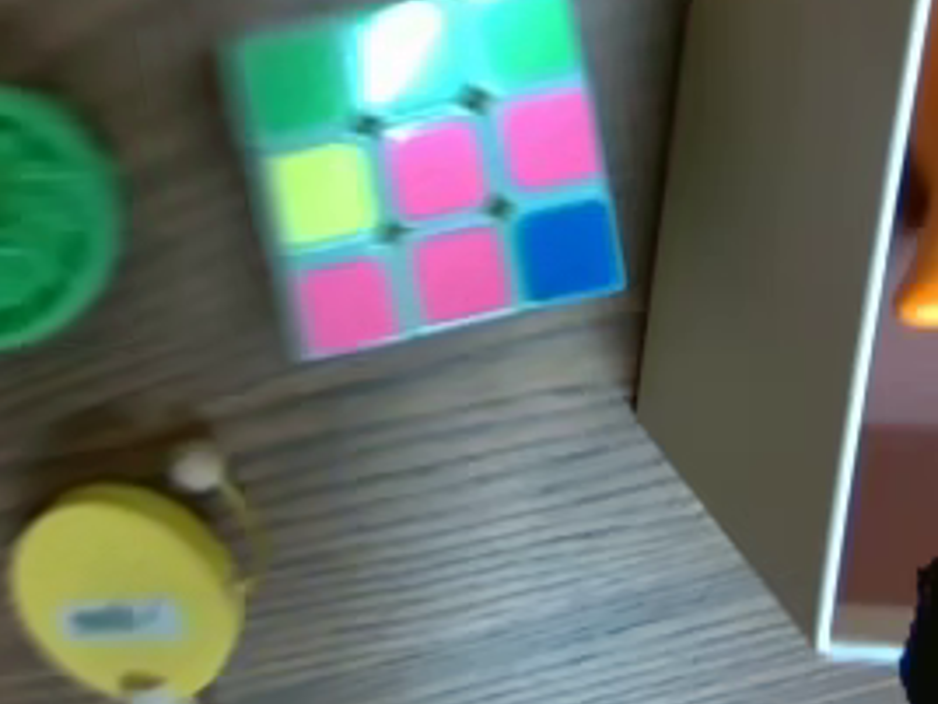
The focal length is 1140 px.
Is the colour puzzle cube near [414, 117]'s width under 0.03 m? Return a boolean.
False
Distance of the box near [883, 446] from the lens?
The z-distance from the camera to the box near [883, 446] is 0.251 m.
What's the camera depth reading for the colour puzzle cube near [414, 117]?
The camera sees the colour puzzle cube near [414, 117] at a depth of 0.186 m.
